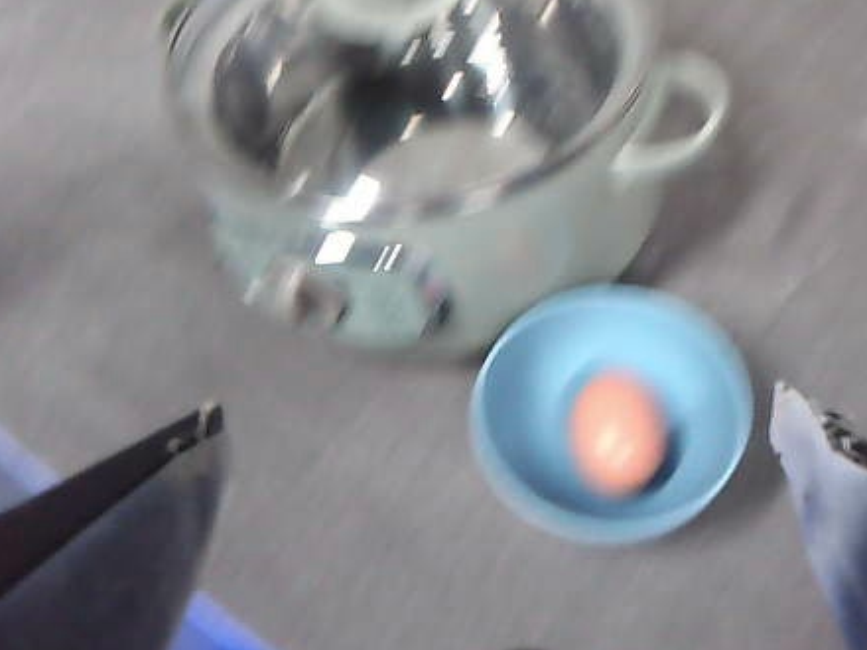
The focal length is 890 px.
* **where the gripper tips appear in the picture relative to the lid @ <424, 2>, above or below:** below
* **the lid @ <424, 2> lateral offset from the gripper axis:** left by 1.5in
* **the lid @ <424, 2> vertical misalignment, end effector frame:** up by 1.4in
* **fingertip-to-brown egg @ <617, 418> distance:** 10.7in
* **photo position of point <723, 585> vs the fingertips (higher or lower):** lower
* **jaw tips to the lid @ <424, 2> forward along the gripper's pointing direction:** 11.5in
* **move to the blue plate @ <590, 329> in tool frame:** right by 1.5in, down by 4.4in and forward by 10.4in
